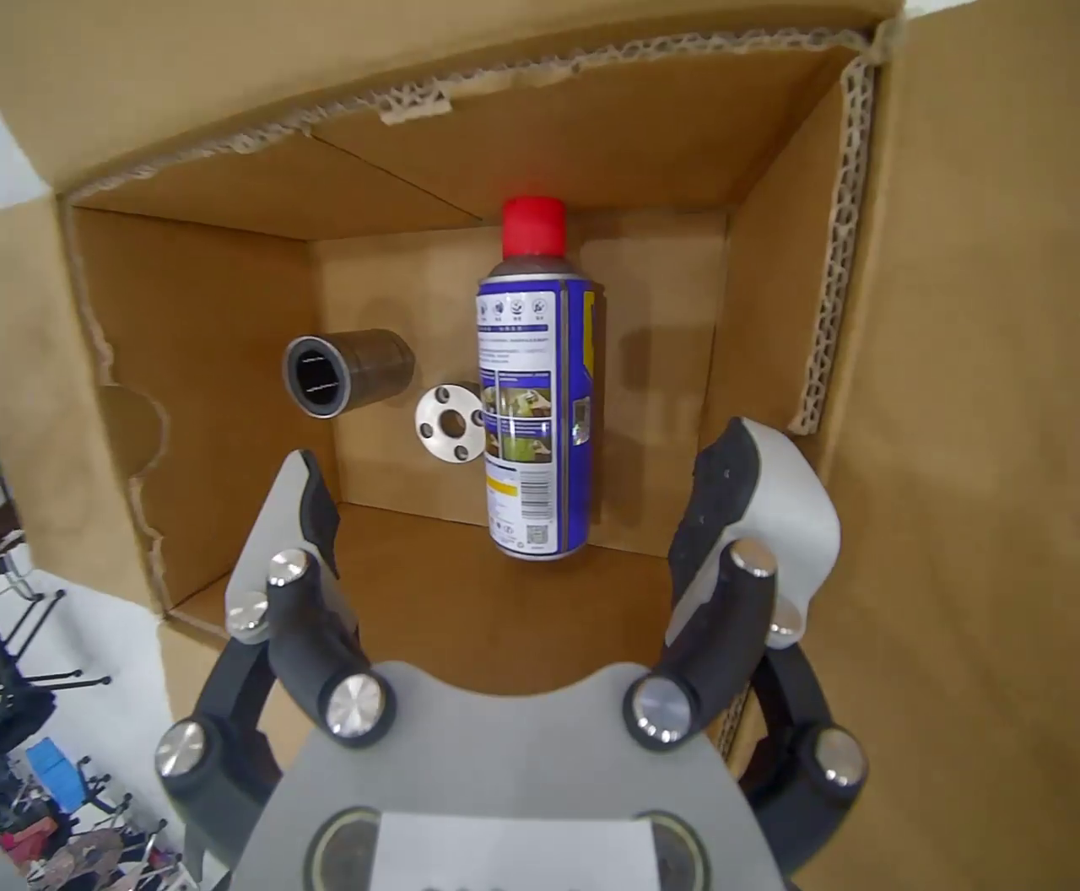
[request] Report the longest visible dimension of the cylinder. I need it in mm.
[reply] 83 millimetres
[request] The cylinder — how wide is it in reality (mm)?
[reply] 47 millimetres
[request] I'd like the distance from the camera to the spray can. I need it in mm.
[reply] 203 millimetres
